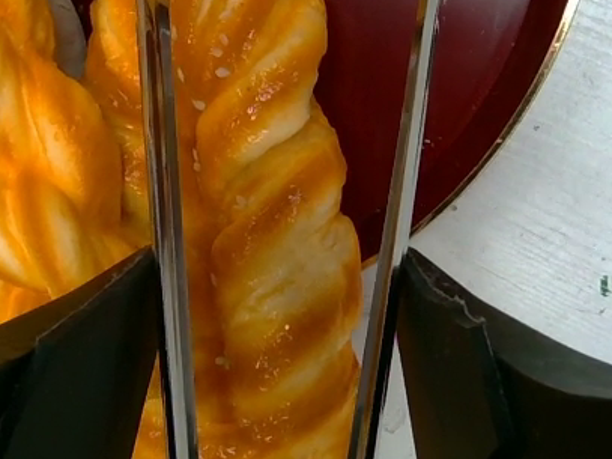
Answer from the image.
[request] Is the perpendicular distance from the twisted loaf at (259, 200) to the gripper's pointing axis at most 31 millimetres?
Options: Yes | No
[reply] Yes
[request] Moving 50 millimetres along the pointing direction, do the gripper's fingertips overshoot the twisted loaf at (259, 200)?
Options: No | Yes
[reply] Yes
